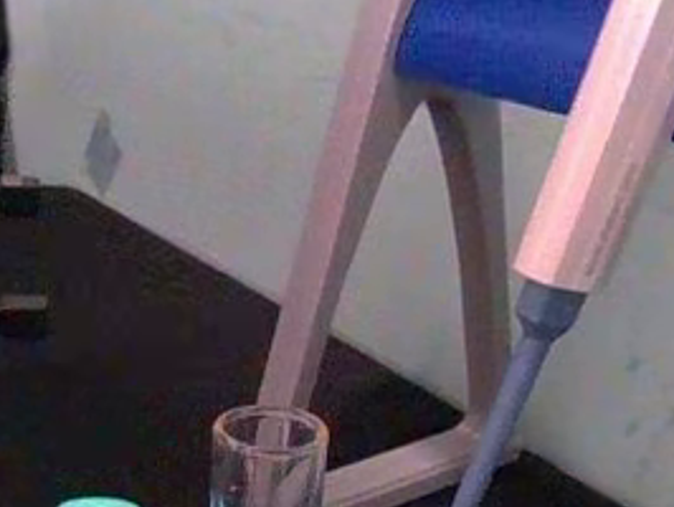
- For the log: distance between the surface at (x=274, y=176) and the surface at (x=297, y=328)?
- 28.2 cm
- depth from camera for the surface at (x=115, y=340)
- 61.5 cm
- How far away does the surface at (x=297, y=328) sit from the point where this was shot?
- 41.2 cm
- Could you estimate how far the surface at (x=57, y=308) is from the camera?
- 65.6 cm
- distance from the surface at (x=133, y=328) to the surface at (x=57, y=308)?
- 6.2 cm
